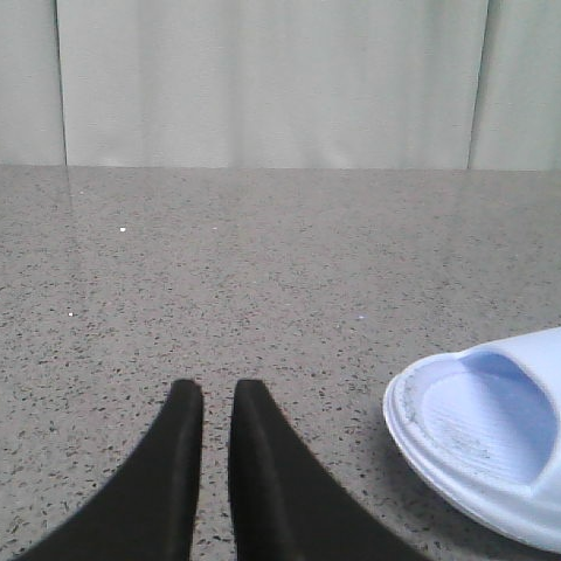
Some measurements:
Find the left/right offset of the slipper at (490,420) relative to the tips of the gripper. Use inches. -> Around 4.1 in to the right.
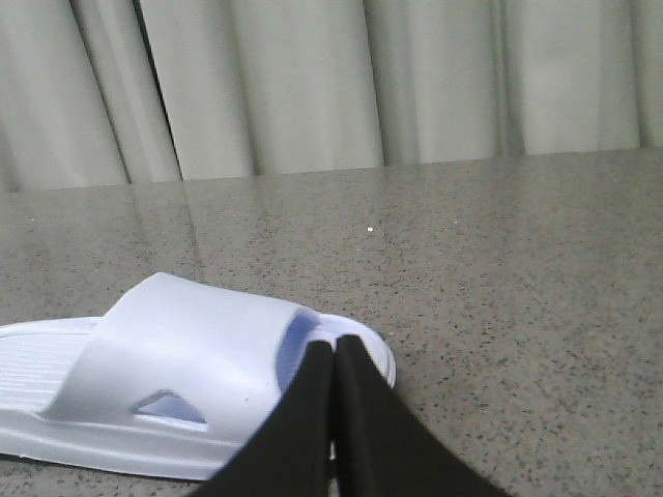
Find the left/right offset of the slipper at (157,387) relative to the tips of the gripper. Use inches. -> Around 2.8 in to the left.
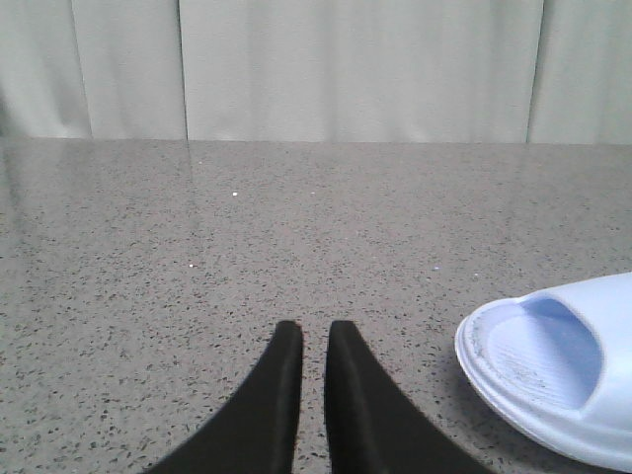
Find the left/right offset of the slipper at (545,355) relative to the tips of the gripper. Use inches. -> Around 4.0 in to the right.
